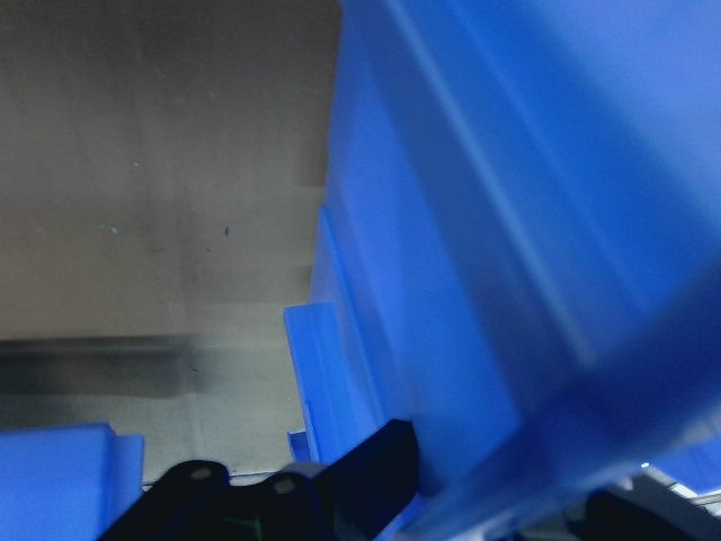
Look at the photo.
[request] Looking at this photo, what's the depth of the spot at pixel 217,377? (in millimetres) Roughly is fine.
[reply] 378
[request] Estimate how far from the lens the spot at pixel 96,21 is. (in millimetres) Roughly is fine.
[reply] 195
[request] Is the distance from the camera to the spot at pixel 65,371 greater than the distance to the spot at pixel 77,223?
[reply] yes
